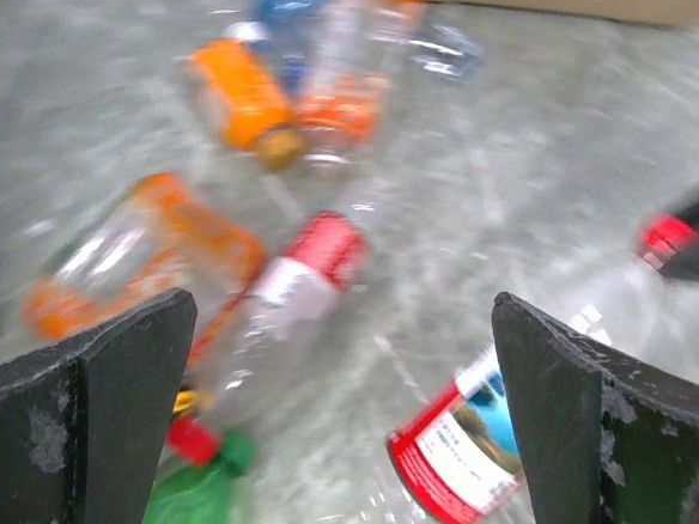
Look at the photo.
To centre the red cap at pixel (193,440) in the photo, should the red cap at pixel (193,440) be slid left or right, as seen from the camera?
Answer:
right
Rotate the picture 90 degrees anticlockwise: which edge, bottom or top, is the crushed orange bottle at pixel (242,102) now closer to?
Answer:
bottom
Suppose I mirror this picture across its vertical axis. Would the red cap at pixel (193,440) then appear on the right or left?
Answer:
right
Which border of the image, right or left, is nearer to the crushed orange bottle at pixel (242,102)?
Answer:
left
